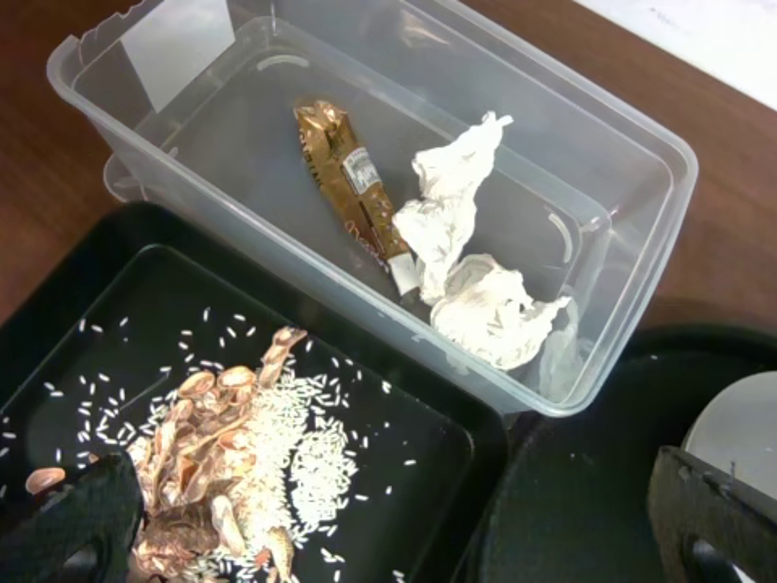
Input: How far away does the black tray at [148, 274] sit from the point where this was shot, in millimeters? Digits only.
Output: 333
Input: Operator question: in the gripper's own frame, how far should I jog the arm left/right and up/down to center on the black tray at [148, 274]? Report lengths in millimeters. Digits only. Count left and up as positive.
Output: 159, -64
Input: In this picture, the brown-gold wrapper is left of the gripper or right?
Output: left
